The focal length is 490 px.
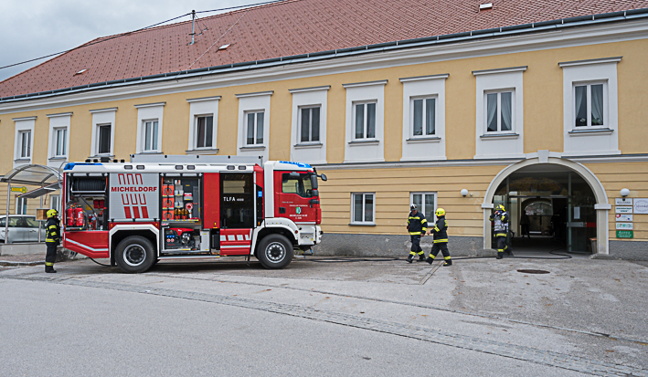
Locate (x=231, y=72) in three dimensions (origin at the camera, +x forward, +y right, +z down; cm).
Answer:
(1920, -365, -459)

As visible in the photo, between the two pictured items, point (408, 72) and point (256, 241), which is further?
point (408, 72)

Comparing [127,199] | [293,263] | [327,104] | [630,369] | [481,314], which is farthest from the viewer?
[327,104]

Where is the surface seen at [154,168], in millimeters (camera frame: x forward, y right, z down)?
(12250, -4265, -507)

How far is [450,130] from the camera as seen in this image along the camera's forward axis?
16.0m

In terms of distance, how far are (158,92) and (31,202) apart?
28.9ft

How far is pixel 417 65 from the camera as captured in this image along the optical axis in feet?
54.3

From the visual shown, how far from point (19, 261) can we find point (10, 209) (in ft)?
35.5

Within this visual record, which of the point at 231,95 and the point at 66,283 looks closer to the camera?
the point at 66,283

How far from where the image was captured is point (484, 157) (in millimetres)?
15422

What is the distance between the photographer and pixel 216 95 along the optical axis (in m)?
19.6

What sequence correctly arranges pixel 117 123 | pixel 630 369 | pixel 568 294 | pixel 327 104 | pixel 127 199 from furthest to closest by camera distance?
pixel 117 123, pixel 327 104, pixel 127 199, pixel 568 294, pixel 630 369

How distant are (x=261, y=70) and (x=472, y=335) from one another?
14.8 metres

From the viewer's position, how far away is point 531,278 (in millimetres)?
10578

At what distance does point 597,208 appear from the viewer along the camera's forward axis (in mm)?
14133

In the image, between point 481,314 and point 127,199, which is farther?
point 127,199

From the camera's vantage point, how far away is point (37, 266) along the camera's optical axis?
14102 mm

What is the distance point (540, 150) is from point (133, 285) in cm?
1199

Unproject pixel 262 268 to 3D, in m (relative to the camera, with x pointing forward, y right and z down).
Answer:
(12.86, -1.62, 2.13)

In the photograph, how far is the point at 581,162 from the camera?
47.4 ft

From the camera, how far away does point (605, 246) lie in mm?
14023

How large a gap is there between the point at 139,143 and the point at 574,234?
17.4 m

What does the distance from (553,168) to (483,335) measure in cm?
1120
